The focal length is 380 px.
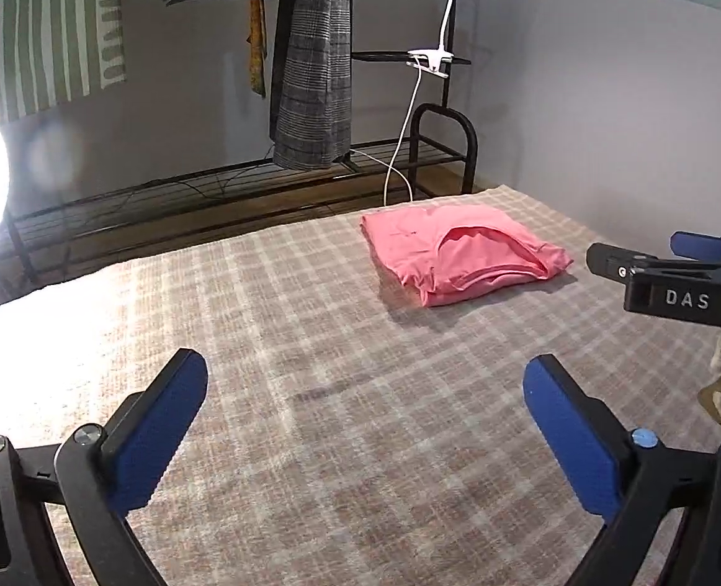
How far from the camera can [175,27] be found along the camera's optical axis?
97.6 centimetres

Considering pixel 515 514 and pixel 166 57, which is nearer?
pixel 515 514

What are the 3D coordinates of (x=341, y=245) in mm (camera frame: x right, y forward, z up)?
(-27, 537, 67)

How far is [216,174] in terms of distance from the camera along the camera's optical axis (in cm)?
108.6

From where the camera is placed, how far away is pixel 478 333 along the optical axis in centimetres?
39.9

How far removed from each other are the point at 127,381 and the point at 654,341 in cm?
60.1

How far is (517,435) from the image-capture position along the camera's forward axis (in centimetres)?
29.8

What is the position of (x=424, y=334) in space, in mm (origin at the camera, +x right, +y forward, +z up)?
(66, 398, -44)

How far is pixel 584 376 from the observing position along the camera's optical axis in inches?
13.47

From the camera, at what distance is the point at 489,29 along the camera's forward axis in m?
1.15

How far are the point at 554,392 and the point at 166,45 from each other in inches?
57.25

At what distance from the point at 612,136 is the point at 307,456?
120.8cm

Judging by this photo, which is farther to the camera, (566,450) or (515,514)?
(515,514)

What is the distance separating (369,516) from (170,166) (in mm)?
1412

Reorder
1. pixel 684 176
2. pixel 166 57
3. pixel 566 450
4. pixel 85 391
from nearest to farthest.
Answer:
pixel 566 450, pixel 85 391, pixel 684 176, pixel 166 57

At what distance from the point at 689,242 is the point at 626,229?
102.0cm

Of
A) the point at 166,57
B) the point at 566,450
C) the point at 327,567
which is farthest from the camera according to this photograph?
the point at 166,57

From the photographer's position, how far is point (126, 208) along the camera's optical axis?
1031 millimetres

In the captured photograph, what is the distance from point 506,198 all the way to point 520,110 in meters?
0.76

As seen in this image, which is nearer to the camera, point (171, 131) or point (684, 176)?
point (684, 176)

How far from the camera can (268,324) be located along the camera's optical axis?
0.41 metres

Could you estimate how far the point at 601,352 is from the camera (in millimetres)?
367

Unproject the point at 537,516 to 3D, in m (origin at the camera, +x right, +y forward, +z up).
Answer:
(0.135, 0.236, -0.176)
